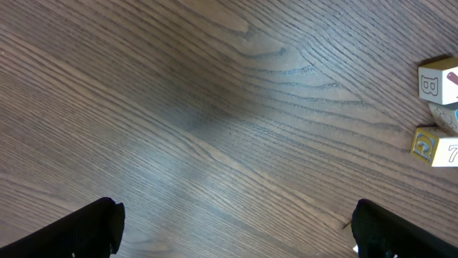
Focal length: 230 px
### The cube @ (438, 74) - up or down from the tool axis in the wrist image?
Up

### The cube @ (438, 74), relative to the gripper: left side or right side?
Right

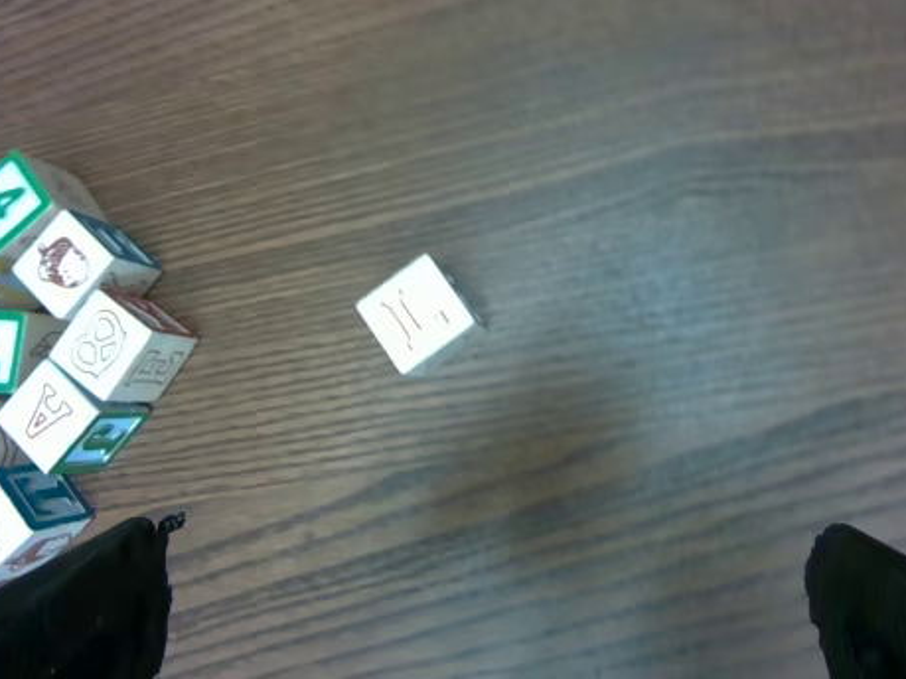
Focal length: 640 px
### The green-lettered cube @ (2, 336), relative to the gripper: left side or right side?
Left

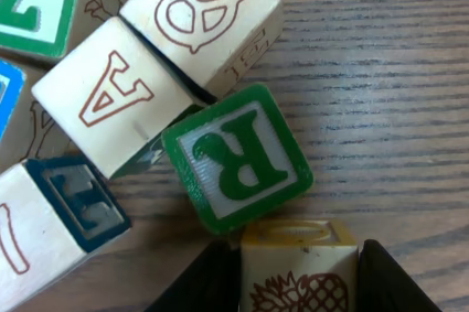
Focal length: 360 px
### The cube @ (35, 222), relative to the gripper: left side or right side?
Left

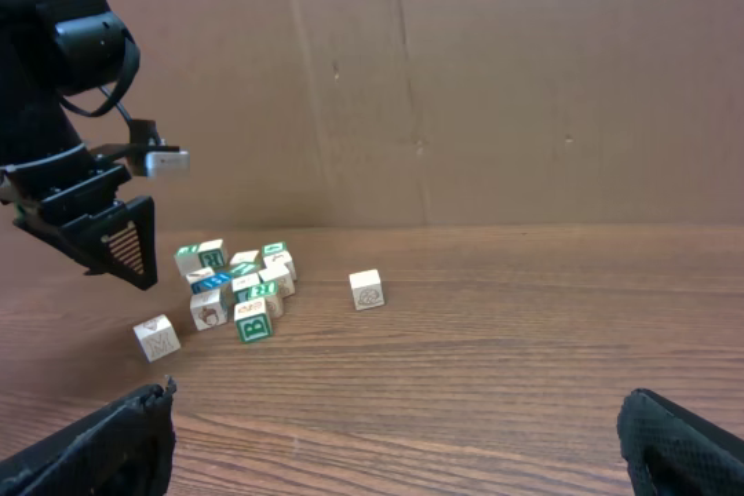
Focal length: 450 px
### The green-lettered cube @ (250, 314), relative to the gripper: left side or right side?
Left

